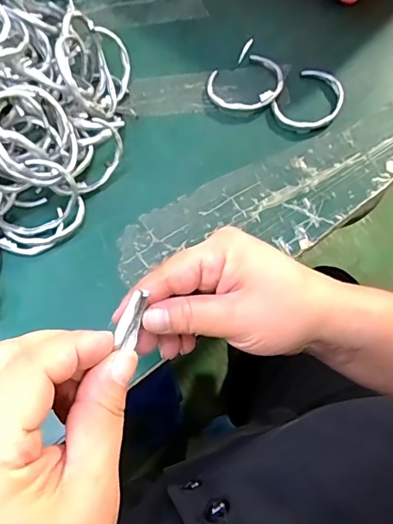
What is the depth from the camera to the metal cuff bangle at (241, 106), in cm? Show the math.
Edges: (206, 84), (284, 83)
Actual size across the view ≈ 6.9 cm
Size in pixels = √((284 - 206)² + (84 - 83)²) = 78 px
Focal length ≈ 460 px
Depth = focal length × actual size / size in pixels = 460 × 6.9 / 78 = 40.7 cm
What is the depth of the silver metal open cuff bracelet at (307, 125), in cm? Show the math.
Edges: (334, 76), (285, 129)
Actual size across the view ≈ 6.3 cm
Size in pixels = √((334 - 285)² + (129 - 76)²) = 72 px
Depth = focal length × actual size / size in pixels = 460 × 6.3 / 72 = 40.2 cm
